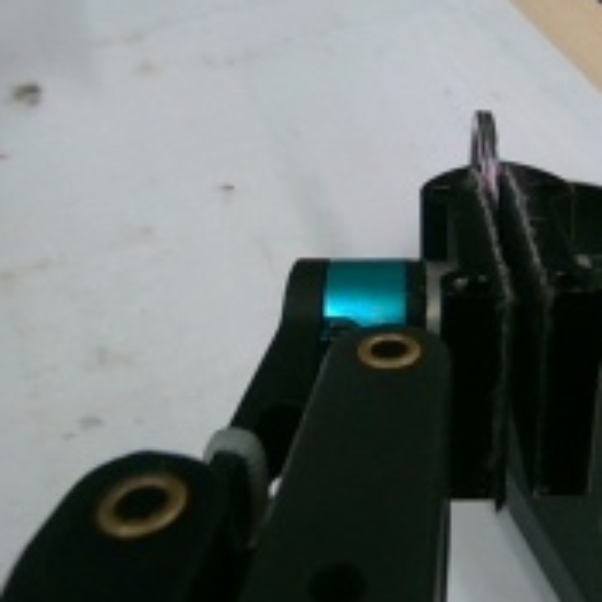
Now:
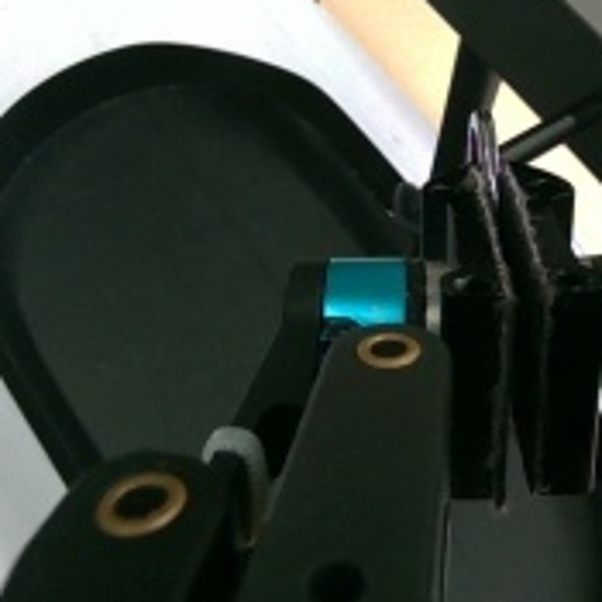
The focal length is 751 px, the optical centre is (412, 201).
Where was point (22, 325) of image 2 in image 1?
hidden
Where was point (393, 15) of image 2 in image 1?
out of view
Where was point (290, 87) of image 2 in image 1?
out of view
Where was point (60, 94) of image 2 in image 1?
hidden
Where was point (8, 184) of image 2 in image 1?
hidden
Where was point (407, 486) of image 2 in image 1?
on the gripper
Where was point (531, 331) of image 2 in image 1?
on the gripper
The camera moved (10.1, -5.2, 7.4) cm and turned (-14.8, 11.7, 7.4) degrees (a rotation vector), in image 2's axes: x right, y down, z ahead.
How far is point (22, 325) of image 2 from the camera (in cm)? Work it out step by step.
Match in image 1: hidden, so can't triangulate
Estimated depth ≈ 27.8 cm
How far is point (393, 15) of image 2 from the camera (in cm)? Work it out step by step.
Match in image 1: out of view, so can't triangulate
Estimated depth ≈ 40.0 cm
